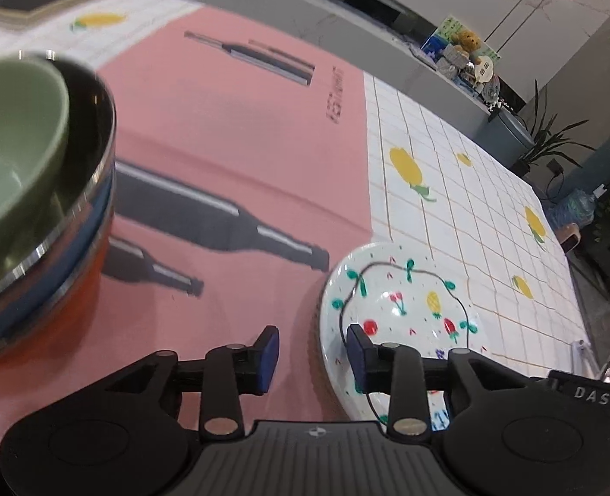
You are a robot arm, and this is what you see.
<question>What's the 3D distance the spot at (218, 339) to the spot at (530, 83), in cm? Just the number.</question>
<answer>207.7</answer>
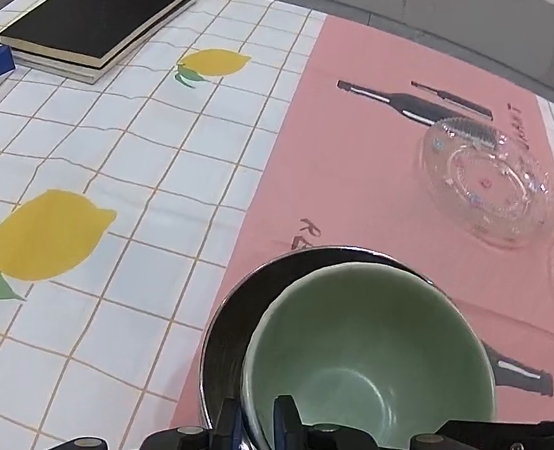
<question>What's the 3D distance the spot at (213, 47) to the spot at (56, 284), in cm? Just the number.</question>
<answer>30.1</answer>
